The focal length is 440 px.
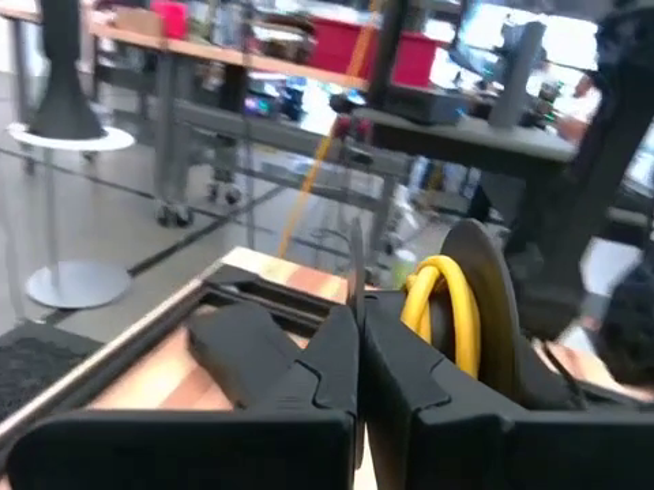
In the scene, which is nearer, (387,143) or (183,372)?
(183,372)

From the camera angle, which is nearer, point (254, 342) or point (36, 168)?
point (254, 342)

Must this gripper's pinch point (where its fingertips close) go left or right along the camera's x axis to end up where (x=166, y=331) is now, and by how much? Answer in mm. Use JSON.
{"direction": "left", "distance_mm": 186}

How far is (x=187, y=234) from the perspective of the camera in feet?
8.18

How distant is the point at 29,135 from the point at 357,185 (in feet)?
4.50

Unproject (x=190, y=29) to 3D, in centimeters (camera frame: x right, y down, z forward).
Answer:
(-72.8, -114.5, 231.4)

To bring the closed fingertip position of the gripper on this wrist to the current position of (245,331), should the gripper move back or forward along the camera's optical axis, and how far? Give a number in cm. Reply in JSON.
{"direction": "forward", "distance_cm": 35.9}

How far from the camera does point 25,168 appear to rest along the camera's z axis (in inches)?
114.37

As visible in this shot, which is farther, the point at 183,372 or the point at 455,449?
the point at 183,372

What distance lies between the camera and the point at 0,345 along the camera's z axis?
25.50 inches

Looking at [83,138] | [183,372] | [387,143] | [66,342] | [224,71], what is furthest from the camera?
[224,71]

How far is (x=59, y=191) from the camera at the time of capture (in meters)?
2.67

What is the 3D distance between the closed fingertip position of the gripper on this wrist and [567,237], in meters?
0.38

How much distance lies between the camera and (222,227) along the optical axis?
2.68 m

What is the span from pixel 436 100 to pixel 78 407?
2.253 ft

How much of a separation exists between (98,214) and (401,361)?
9.125 feet

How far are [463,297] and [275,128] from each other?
2.11 metres

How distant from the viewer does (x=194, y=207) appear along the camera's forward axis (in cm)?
284.1

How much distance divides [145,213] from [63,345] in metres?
2.11

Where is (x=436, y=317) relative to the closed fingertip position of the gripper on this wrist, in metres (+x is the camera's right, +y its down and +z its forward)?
(0.024, 0.000, 0.012)

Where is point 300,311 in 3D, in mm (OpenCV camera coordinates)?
(-35, 86, 573)

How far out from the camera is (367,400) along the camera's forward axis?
0.08 meters

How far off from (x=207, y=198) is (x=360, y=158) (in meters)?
2.30

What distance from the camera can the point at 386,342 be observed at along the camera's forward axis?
82 mm

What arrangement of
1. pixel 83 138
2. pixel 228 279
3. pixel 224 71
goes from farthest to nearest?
pixel 224 71 > pixel 83 138 > pixel 228 279

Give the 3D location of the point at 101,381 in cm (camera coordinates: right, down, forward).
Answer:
(-20.9, 12.7, 39.8)

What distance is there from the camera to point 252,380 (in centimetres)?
40.6
